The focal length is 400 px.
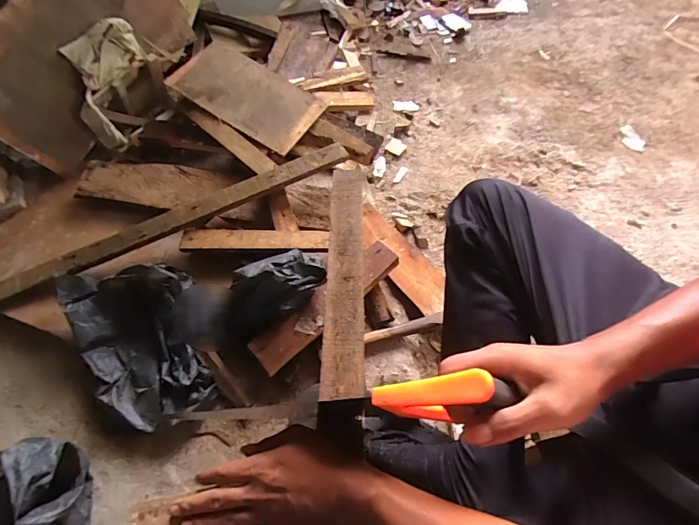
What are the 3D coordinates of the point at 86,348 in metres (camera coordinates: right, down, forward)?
(-0.438, 0.144, 0.662)

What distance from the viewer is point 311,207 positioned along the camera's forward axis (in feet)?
2.837

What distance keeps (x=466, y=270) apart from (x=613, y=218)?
59.2 centimetres

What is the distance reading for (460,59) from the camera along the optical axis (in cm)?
127.5

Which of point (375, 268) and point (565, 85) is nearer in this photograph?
point (375, 268)

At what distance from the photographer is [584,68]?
1.270m

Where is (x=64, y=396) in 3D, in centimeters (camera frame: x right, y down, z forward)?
(-46.8, 21.9, 65.2)

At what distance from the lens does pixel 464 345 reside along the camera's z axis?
523 millimetres

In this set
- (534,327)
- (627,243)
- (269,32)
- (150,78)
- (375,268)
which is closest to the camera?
(534,327)

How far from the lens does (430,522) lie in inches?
10.82

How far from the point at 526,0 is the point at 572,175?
2.917 ft

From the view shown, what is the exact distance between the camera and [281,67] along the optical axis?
108.5 cm

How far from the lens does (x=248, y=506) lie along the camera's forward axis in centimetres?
36.1

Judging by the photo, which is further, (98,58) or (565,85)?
(565,85)

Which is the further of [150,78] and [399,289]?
[150,78]

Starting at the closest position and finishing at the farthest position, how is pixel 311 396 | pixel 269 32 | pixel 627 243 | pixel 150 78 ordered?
pixel 311 396, pixel 627 243, pixel 150 78, pixel 269 32

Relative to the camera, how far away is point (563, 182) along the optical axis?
39.18 inches

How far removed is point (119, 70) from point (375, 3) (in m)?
0.918

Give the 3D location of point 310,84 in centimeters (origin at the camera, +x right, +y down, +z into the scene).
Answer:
(-10.1, -46.0, 102.7)

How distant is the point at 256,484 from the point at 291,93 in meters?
0.845

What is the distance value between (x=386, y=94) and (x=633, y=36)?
93.4 centimetres

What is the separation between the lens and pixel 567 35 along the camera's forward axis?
4.507 ft

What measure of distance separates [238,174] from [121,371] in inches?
18.39
